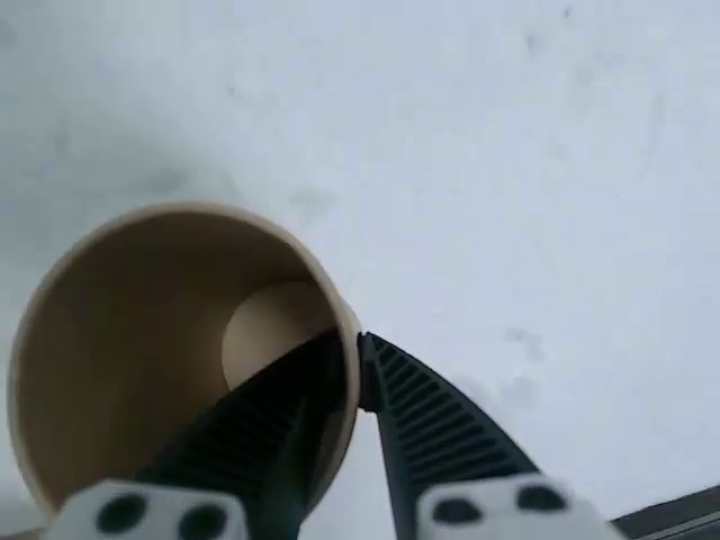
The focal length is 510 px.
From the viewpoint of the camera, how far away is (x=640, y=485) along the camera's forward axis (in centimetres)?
23.8

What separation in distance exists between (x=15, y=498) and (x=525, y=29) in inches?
11.29

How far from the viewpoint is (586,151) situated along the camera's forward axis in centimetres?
19.0

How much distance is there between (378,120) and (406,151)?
0.015 meters

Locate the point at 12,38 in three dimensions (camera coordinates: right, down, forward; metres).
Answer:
(-0.122, -0.079, 0.170)

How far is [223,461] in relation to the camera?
88 mm

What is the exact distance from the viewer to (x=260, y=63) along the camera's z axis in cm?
17.7

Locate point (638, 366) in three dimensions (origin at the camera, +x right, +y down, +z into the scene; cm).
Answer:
(11.5, 4.1, 21.9)

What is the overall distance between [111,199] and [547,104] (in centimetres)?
16.4

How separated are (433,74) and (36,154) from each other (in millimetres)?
145

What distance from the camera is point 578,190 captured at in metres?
0.195

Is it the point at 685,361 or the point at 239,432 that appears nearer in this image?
the point at 239,432

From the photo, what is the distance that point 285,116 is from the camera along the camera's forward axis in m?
0.182

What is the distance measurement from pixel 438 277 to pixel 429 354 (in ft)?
0.112

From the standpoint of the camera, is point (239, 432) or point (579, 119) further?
point (579, 119)

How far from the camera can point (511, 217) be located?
0.197 m

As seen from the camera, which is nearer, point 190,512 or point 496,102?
point 190,512

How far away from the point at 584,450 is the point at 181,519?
0.206 m

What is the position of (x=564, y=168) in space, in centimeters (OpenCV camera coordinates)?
(7.3, -3.9, 19.2)

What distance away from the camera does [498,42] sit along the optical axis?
177mm

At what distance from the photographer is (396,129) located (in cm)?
18.5
